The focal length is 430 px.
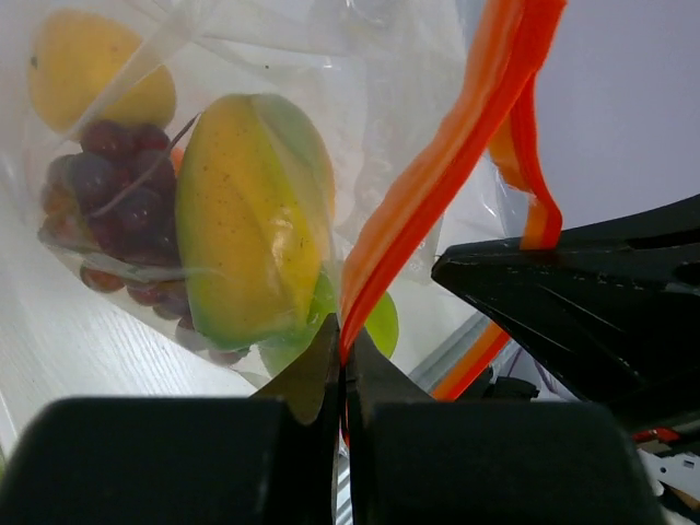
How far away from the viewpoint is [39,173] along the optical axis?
0.28 metres

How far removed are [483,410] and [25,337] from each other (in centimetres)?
38.0

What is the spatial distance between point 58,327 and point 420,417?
37.7 cm

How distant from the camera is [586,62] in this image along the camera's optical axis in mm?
609

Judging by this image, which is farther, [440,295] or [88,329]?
[440,295]

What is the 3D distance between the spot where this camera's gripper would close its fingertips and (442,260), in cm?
4.5

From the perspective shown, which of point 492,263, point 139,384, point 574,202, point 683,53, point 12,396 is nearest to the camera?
point 492,263

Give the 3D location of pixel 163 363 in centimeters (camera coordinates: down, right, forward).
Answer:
(8.7, -16.9, 38.0)

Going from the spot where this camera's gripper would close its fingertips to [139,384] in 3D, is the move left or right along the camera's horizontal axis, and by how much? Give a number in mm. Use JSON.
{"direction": "left", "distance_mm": 183}

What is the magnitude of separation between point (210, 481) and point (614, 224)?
0.512 ft

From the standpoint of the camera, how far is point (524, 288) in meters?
0.15

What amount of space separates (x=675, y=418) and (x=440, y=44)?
1.806ft

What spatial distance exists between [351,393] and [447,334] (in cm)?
60.0

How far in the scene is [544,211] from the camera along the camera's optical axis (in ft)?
0.49

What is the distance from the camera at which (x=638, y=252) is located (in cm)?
13.3

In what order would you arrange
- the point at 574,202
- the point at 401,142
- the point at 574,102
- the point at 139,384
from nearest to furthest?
the point at 139,384, the point at 401,142, the point at 574,102, the point at 574,202

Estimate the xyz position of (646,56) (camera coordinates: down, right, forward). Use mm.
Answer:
(-279, 392, 559)

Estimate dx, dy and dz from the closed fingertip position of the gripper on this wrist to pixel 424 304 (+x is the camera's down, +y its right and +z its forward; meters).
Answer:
(0.036, 0.107, 0.466)

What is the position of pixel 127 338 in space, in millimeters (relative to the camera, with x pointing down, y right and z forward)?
(61, -190, 359)

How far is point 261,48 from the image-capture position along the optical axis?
41.1 centimetres

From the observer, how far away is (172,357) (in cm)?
38.5

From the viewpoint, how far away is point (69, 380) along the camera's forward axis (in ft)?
1.09

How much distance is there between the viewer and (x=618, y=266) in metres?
0.13

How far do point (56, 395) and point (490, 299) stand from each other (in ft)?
1.11

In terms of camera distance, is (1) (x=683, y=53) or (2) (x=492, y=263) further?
(1) (x=683, y=53)

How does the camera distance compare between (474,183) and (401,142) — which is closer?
(401,142)

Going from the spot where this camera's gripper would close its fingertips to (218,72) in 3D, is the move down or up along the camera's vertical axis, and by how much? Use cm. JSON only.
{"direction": "up", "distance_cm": 19.5}
